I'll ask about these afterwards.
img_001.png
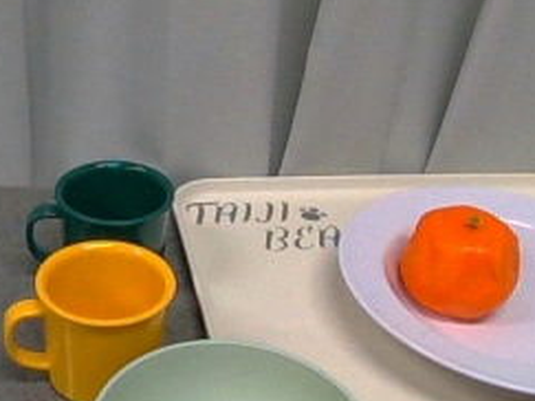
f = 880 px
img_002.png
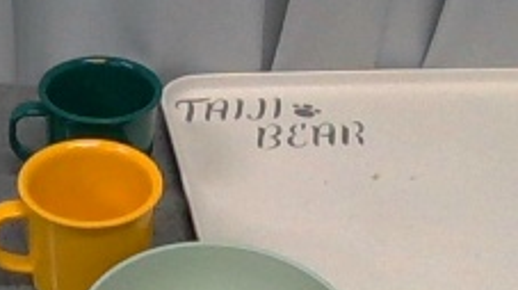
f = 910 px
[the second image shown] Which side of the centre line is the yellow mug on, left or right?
left
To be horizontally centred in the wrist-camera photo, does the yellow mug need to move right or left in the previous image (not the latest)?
right
